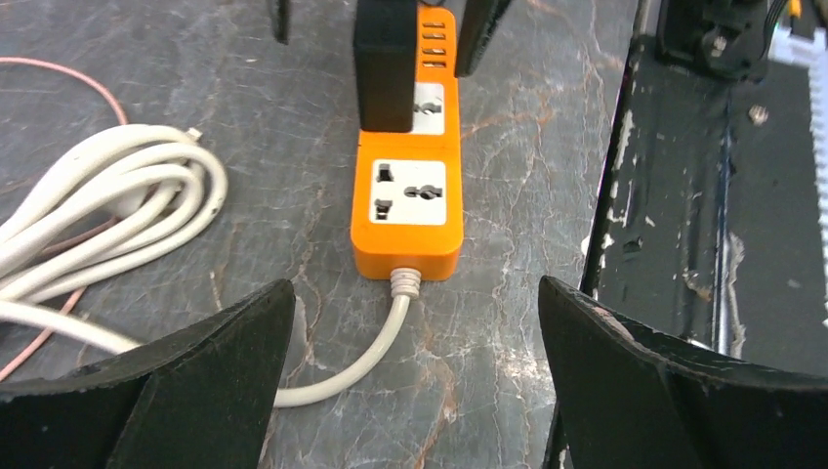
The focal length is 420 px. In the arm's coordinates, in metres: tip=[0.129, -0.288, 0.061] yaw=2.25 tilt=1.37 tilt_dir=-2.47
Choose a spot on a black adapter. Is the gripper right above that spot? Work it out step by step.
Black adapter: pixel (389, 85)
Spot straight below the gripper: (413, 329)
Offset right in the picture ~ -0.011 m
Offset up in the picture ~ 0.086 m
Picture right, in the arm's axes = (cos(yaw), sin(yaw)) = (cos(2.25), sin(2.25)) = (-0.628, 0.778)
Picture up, in the arm's axes = (-sin(yaw), cos(yaw)) = (-0.778, -0.628)
Move = offset right * picture right + offset up * picture up = -0.011 * (-0.628, 0.778) + 0.086 * (-0.778, -0.628) = (-0.060, -0.063) m
New position = tip + move = (0.129, -0.288) + (-0.060, -0.063) = (0.069, -0.351) m
Distance to move = sqrt((-0.060)**2 + (-0.063)**2) = 0.087 m
Lined up (within 0.02 m)? 0.087 >= 0.02, so no
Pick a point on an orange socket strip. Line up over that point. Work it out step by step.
Orange socket strip: pixel (406, 215)
Spot straight below the gripper: (413, 329)
Offset right in the picture ~ -0.003 m
Offset up in the picture ~ 0.041 m
Picture right, in the arm's axes = (cos(yaw), sin(yaw)) = (cos(2.25), sin(2.25)) = (-0.628, 0.778)
Picture up, in the arm's axes = (-sin(yaw), cos(yaw)) = (-0.778, -0.628)
Move = offset right * picture right + offset up * picture up = -0.003 * (-0.628, 0.778) + 0.041 * (-0.778, -0.628) = (-0.030, -0.028) m
New position = tip + move = (0.129, -0.288) + (-0.030, -0.028) = (0.099, -0.316) m
Distance to move = sqrt((-0.030)**2 + (-0.028)**2) = 0.041 m
Lined up already (within 0.02 m)? 0.041 >= 0.02, so no
